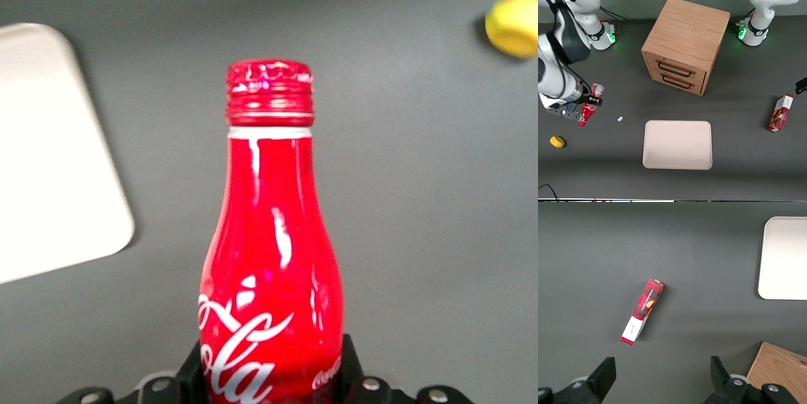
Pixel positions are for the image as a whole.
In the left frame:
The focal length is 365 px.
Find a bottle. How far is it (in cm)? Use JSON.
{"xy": [270, 284], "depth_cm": 10.0}
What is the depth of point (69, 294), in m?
0.475
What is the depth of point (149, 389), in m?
0.105
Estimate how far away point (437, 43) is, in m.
0.440
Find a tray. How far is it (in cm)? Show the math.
Position in the image: (43, 151)
Edges: (61, 35), (61, 267)
Size in pixels = 267 - 35 = 232 px
Actual size ≈ 27.9 cm
Distance from the camera = focal length · actual size / size in pixels = 365 · 27.9 / 232 = 43.9 cm
